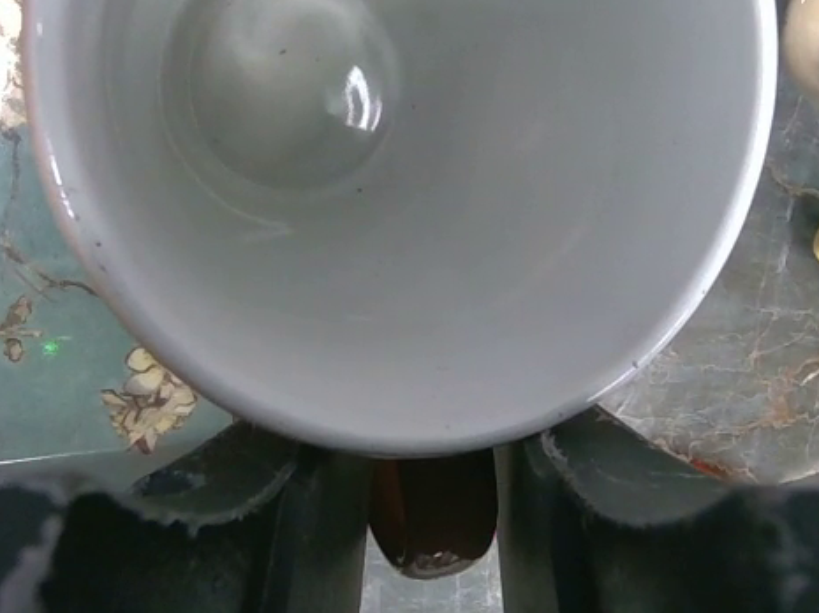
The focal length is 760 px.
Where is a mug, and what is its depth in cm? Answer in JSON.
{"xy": [402, 32], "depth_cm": 14.2}
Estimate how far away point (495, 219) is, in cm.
11.9
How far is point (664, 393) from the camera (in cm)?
22.8
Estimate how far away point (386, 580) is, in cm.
20.6
